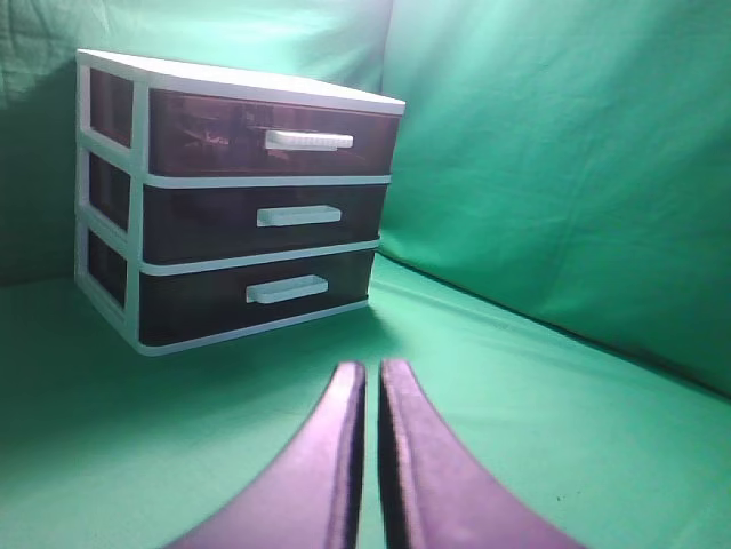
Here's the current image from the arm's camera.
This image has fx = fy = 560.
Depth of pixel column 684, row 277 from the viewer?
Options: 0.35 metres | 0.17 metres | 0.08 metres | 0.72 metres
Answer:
0.72 metres
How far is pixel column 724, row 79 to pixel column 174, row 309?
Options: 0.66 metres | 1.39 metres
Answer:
0.66 metres
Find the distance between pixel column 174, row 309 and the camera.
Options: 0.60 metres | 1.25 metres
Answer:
0.60 metres
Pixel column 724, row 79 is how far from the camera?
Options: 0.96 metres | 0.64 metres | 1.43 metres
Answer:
0.64 metres
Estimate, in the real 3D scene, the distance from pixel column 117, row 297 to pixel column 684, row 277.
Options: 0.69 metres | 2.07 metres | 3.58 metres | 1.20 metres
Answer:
0.69 metres
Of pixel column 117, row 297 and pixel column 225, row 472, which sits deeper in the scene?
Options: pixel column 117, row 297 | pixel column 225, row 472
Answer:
pixel column 117, row 297
